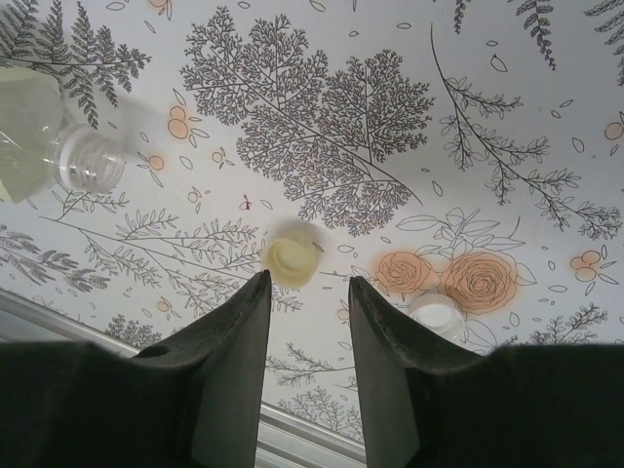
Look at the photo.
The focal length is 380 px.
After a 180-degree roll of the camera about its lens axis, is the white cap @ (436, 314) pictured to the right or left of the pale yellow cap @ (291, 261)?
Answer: left
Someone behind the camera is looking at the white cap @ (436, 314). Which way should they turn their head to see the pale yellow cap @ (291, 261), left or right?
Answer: left
